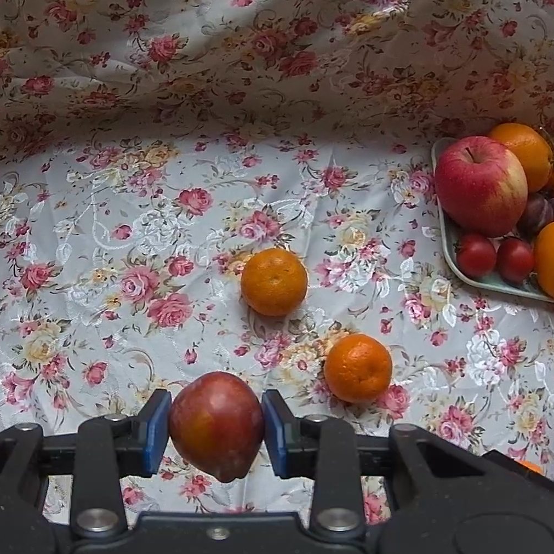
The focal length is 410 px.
depth of the floral cloth - 32.7 centimetres
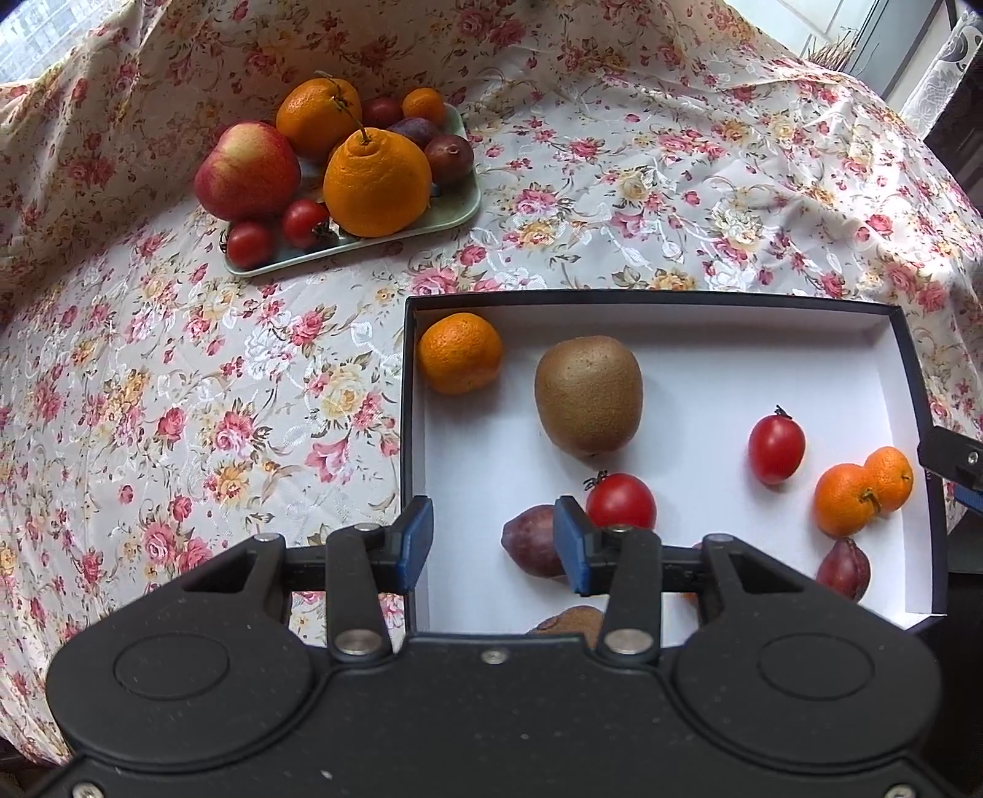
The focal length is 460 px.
depth of the box - 24.9 centimetres
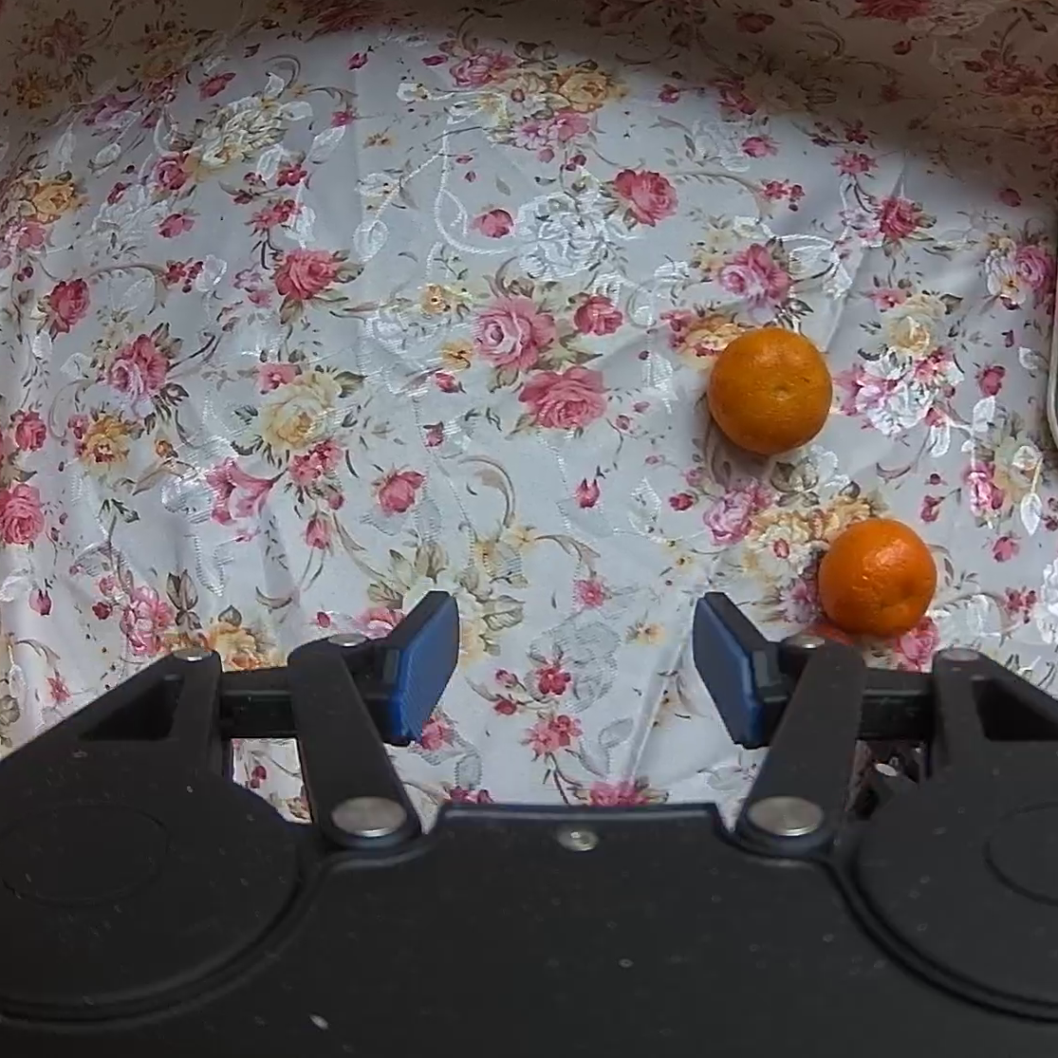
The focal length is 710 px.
depth of the floral cloth - 25.5 centimetres
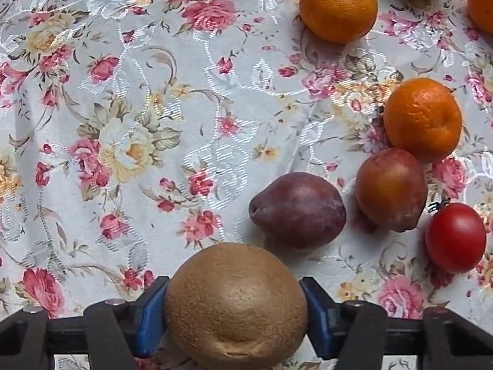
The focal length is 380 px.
depth of the kiwi near (236, 309) - 10.7 centimetres
